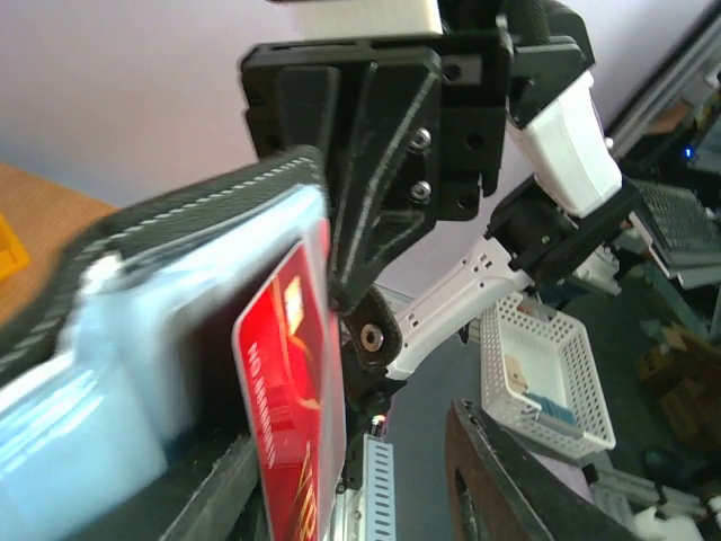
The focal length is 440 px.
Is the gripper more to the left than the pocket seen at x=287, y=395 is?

Nope

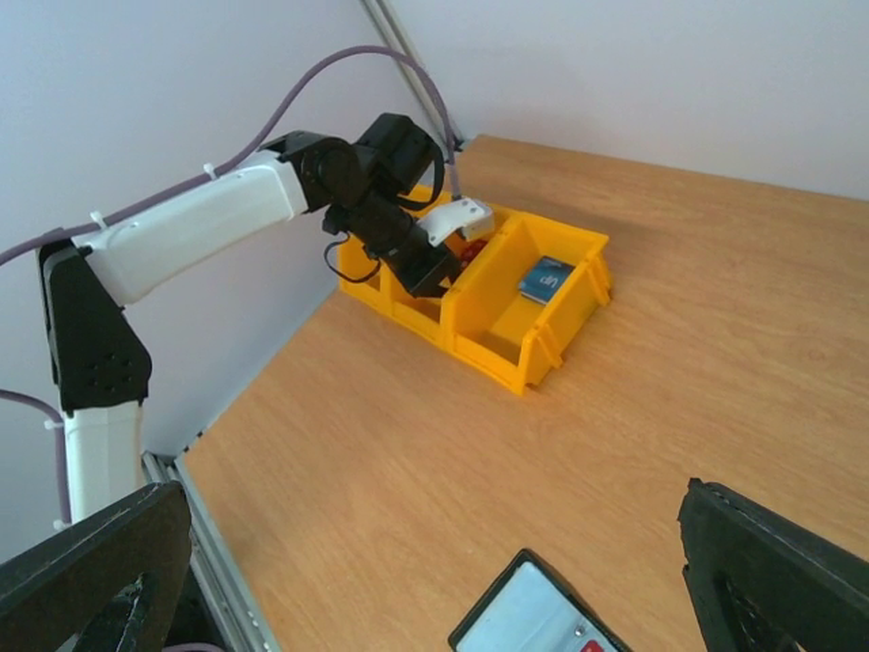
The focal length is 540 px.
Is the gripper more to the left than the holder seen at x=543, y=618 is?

Yep

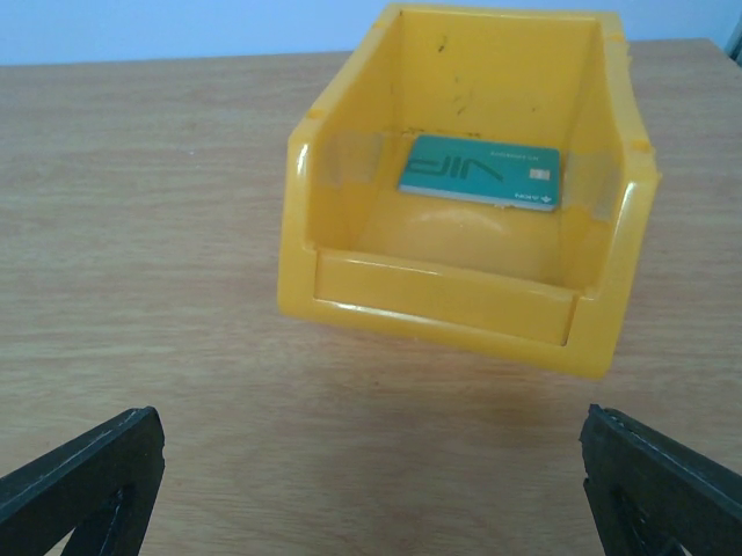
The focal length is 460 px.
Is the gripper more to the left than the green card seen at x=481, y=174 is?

Yep

